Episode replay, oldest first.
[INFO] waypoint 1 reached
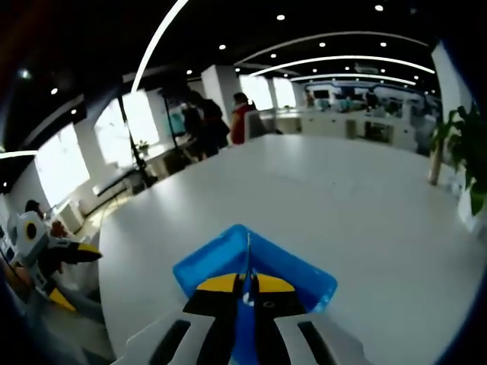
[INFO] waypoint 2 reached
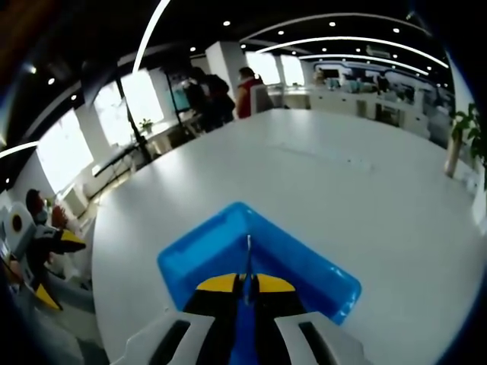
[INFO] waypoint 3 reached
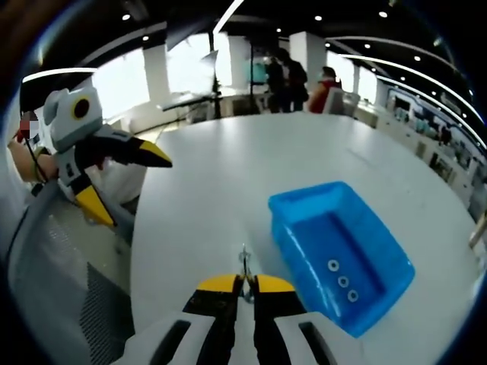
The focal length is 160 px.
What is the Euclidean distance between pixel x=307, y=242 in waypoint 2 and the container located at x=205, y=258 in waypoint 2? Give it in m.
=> 0.135m
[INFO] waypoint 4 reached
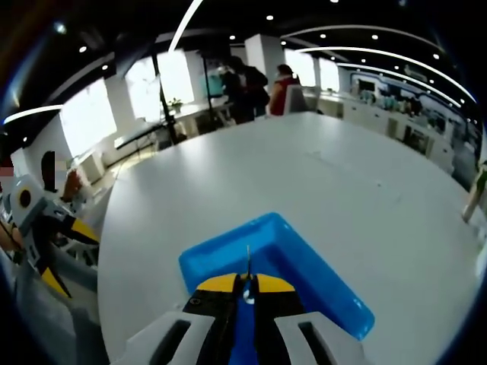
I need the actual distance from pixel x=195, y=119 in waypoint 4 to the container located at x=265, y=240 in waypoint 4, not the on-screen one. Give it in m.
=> 2.794m
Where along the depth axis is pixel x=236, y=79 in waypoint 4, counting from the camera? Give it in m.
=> 1.602m
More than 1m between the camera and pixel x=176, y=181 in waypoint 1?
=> no
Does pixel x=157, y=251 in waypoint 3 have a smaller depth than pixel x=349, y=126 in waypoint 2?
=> yes
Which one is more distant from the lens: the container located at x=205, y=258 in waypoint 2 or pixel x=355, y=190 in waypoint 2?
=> pixel x=355, y=190 in waypoint 2
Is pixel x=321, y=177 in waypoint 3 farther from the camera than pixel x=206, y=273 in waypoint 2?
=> yes
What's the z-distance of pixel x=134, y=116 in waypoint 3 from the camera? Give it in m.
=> 3.022m
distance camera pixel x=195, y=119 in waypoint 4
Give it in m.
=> 2.475m
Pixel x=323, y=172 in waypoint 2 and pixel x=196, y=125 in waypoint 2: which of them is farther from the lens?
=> pixel x=196, y=125 in waypoint 2
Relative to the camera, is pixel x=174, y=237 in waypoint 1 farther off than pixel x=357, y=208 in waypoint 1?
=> yes
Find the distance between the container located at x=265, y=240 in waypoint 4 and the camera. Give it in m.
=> 0.201m
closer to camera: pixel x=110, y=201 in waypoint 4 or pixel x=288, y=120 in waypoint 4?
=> pixel x=110, y=201 in waypoint 4
